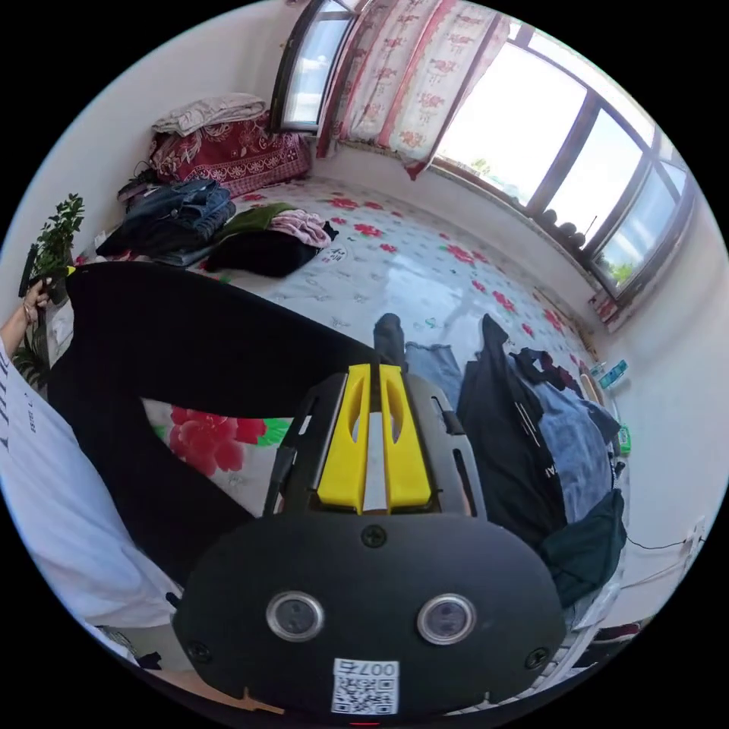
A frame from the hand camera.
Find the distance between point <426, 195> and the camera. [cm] 118.3 cm from the camera.
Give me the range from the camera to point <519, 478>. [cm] Close to 36.1 cm.
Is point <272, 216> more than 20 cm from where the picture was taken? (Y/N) Y
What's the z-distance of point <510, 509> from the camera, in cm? Approximately 32.2 cm.
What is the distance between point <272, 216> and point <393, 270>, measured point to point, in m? Somewhere around 0.494 m.
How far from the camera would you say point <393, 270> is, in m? It's about 0.790 m away.
